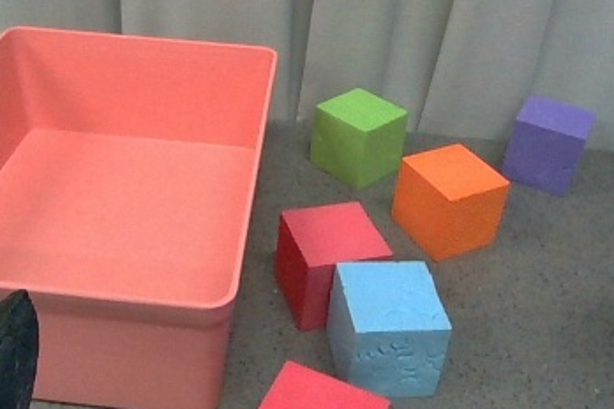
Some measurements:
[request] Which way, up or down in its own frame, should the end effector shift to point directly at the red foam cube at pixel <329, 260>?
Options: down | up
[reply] down
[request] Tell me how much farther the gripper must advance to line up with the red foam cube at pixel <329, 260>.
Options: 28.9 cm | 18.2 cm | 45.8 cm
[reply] 28.9 cm
